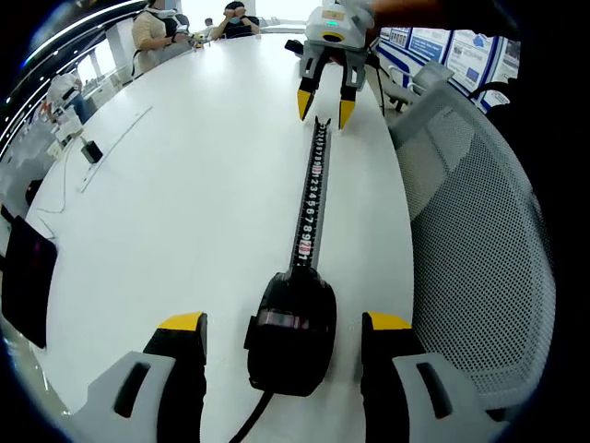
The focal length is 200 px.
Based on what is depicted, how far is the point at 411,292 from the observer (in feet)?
0.592

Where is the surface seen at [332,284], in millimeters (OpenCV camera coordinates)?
(41, 59, 185)

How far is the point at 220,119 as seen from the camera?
311mm

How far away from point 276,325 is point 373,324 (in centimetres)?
5.1

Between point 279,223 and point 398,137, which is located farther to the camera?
point 398,137

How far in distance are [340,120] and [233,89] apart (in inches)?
11.73

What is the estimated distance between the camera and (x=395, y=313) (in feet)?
0.559

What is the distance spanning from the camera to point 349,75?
0.208 m

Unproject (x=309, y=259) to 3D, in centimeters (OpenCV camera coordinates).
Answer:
(1.8, 3.5, 19.1)

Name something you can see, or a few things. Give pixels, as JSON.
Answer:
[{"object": "grey mesh chair", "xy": [479, 231]}]

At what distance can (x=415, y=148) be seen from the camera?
27.4cm

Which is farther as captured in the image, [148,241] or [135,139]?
[135,139]

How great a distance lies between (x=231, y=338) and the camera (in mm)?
156

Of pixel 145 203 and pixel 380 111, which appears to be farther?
pixel 380 111

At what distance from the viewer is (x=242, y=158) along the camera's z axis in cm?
26.0

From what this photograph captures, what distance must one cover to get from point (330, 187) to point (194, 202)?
0.171 metres

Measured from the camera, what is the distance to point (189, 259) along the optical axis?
189 mm

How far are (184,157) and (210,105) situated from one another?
172mm
